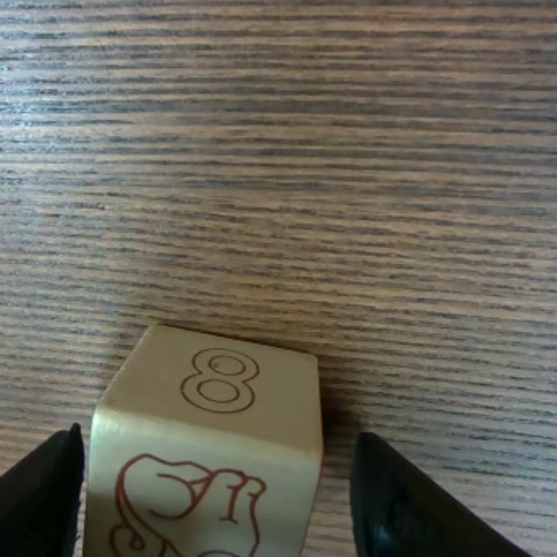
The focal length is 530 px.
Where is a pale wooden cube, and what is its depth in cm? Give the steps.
Pixel: (206, 446)
Edges: (92, 439), (321, 452)
Apparent size = sqrt((321 - 92)**2 + (452 - 439)**2) = 229 px
Physical size ~ 3.1 cm
Distance from the camera = focal length * physical size / apparent size = 530 * 3.1 / 229 = 7.2 cm
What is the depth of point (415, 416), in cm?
9.4
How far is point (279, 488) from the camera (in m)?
0.07
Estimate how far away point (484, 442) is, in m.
0.09
